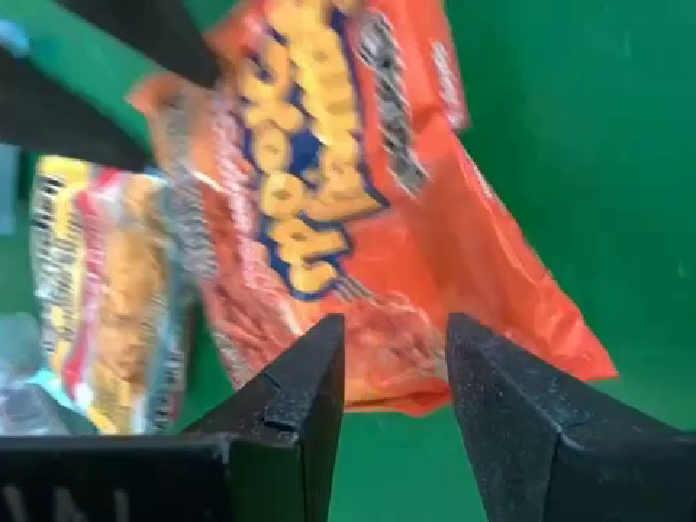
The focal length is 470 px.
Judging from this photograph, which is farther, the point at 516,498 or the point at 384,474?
the point at 384,474

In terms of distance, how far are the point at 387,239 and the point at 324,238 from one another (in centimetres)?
1.9

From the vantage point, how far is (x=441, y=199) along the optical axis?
110 mm

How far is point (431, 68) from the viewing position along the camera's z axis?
4.21 inches

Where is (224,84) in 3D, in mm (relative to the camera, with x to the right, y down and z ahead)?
(-37, -53, 143)

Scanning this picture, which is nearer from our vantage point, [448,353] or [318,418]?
[318,418]

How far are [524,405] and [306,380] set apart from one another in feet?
0.107

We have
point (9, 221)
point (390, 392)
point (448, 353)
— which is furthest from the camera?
point (9, 221)

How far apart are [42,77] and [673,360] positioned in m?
0.176

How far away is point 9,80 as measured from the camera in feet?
0.359

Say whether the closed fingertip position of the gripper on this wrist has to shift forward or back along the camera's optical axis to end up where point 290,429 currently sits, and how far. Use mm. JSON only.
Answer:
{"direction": "back", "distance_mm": 50}

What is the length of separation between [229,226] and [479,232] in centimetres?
7.9

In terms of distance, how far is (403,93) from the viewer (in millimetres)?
109

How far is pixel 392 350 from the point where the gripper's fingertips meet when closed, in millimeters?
17

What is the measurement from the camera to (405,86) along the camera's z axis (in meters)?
0.109

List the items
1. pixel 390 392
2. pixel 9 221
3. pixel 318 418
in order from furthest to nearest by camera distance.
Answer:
1. pixel 9 221
2. pixel 390 392
3. pixel 318 418

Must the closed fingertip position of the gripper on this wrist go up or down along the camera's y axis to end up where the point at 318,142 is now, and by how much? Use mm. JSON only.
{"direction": "up", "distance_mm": 49}

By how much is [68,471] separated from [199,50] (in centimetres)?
13.0

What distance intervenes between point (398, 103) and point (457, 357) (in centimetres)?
6.0

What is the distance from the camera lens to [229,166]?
0.144 metres

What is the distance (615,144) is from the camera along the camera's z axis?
0.127 m

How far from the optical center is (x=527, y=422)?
0.068m

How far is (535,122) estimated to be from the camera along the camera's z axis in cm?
13.7

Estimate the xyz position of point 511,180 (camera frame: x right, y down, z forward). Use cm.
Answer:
(5.0, -2.5, 14.3)

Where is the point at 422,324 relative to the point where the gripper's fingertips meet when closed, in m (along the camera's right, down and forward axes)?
(0.005, -0.002, 0.011)

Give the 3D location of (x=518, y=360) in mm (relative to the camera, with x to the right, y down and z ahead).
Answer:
(29, 17, 79)
